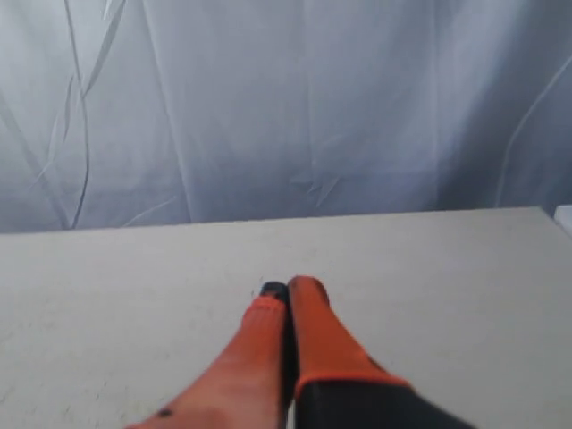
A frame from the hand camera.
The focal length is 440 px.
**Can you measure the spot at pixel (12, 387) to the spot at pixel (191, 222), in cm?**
Approx. 43 centimeters.

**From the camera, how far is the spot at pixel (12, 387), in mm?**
Approx. 471 millimeters.

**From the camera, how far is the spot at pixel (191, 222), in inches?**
Approx. 34 inches.

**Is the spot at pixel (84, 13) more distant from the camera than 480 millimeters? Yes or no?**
Yes.

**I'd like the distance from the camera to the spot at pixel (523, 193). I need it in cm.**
Approx. 79 centimeters.

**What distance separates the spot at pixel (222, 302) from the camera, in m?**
Approx. 0.56 meters.

